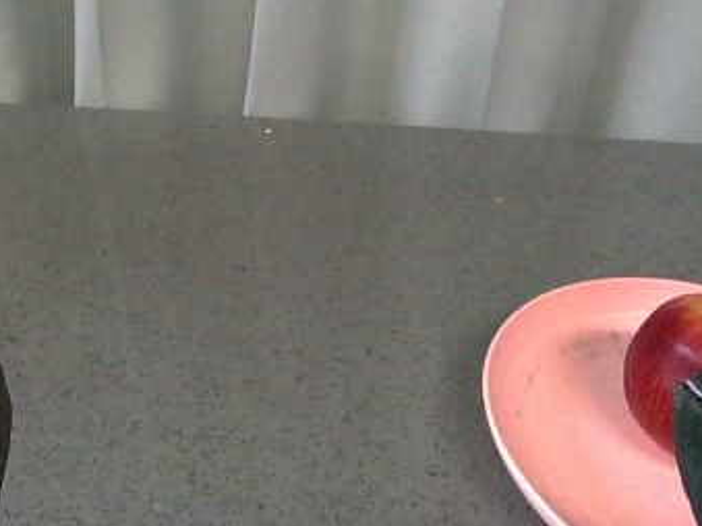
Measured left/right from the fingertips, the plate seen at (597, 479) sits 15 cm right.
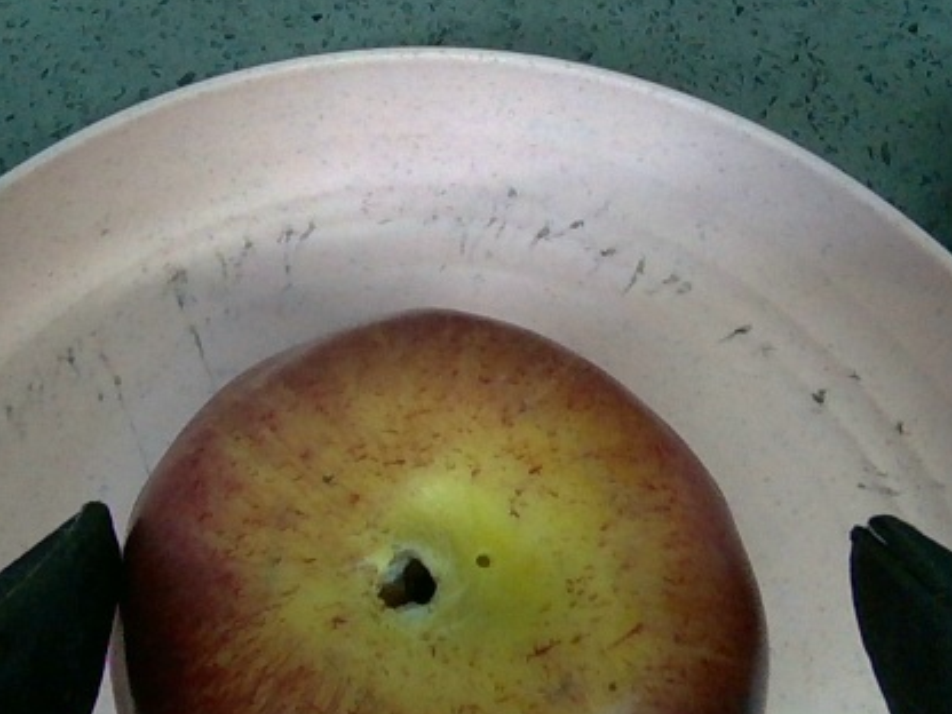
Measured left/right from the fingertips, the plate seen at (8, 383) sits 7 cm left.
